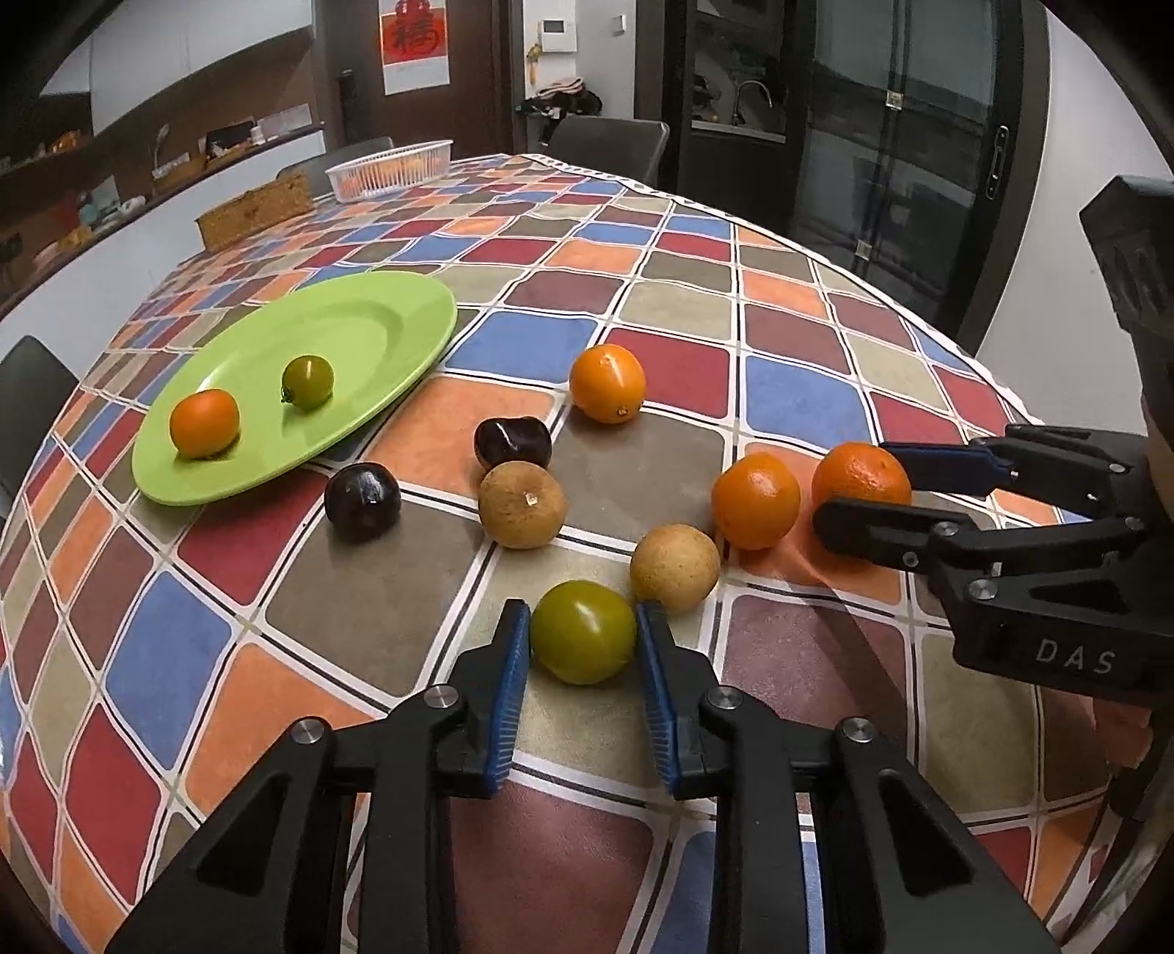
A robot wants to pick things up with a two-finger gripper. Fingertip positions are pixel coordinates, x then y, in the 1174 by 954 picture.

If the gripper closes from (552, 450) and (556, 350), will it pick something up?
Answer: No

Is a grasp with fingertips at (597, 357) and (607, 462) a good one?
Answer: Yes

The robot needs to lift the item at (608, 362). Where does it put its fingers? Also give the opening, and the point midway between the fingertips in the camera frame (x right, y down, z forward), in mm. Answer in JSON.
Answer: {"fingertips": [[544, 399], [668, 406]], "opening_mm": 53, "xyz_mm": [10, -41, 189]}

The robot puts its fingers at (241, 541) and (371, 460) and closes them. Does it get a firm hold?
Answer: No

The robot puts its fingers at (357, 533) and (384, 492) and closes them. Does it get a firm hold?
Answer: No

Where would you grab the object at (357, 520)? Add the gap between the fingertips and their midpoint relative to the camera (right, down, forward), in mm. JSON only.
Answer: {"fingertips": [[313, 545], [426, 478]], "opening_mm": 50, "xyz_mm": [-78, 5, 153]}

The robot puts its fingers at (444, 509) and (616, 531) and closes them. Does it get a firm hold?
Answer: Yes

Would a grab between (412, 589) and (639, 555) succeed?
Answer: No

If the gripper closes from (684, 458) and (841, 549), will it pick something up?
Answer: Yes

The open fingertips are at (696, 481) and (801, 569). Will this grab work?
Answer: Yes

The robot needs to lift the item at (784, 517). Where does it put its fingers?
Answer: [[682, 491], [812, 553]]

